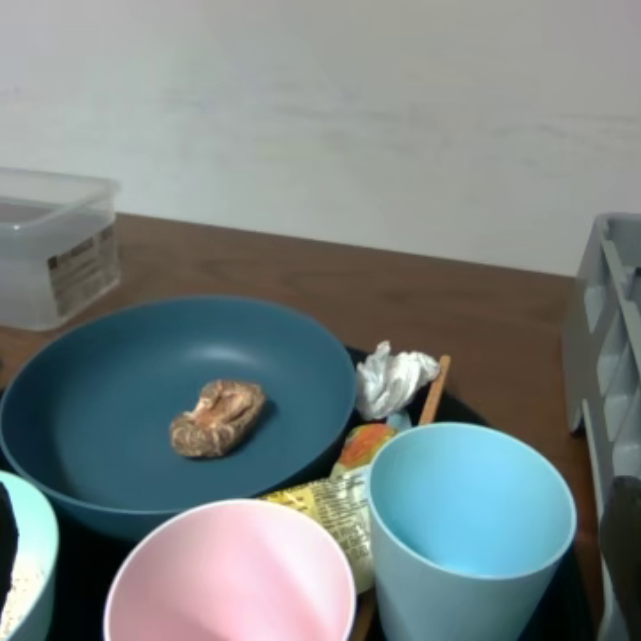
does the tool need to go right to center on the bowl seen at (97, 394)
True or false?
false
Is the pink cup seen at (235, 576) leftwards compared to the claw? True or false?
true
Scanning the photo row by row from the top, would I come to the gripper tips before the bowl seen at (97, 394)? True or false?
false
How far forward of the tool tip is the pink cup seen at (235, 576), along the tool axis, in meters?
0.083 m
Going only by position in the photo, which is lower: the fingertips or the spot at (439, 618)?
the spot at (439, 618)
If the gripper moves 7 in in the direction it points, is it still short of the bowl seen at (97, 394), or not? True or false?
true
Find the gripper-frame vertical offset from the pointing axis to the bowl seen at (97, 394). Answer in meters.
0.133 m down
